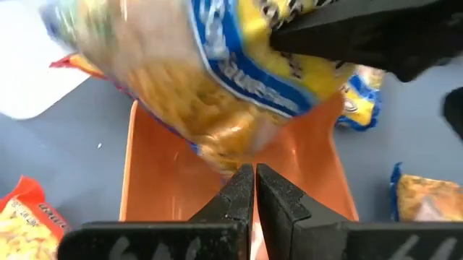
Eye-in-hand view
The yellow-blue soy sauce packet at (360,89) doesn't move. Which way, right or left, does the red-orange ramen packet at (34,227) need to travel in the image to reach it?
right
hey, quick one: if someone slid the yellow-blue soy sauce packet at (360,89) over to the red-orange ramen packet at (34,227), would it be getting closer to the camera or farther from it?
closer
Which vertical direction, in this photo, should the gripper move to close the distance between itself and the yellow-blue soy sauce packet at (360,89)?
up
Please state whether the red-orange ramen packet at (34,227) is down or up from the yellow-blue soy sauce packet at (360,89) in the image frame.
down
